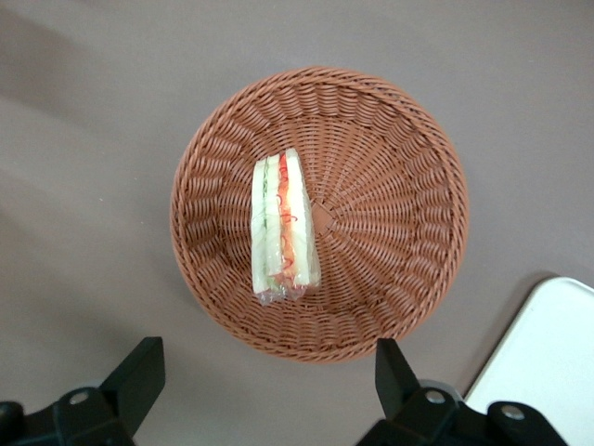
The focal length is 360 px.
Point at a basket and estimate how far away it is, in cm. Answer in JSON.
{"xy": [399, 167], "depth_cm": 38.4}
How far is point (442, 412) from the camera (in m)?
0.10
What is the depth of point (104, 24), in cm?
38.4
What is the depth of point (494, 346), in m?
0.43
